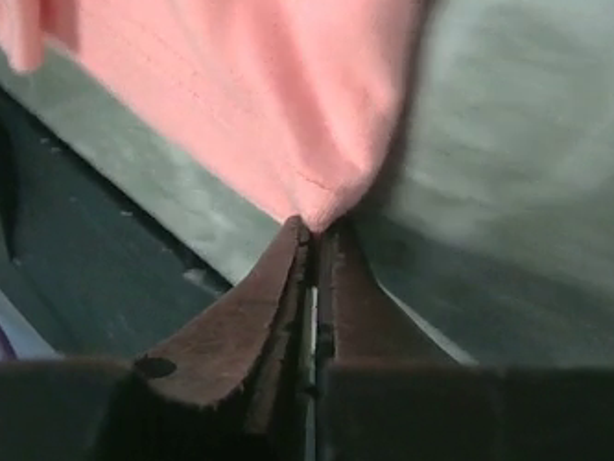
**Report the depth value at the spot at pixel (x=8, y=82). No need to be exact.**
10 inches.

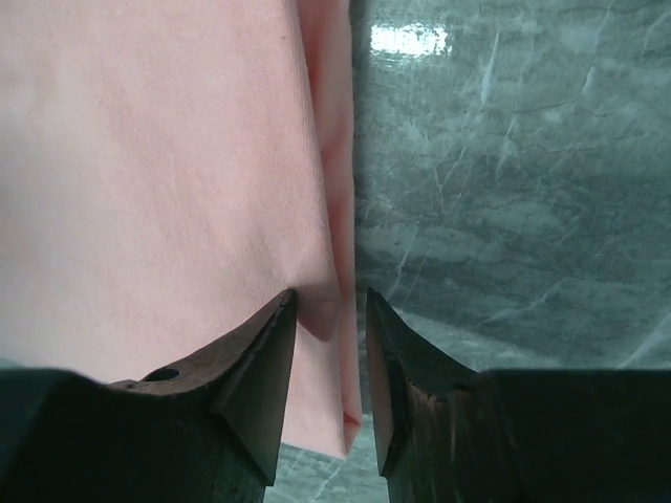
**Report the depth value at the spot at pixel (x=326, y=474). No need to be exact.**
8 inches.

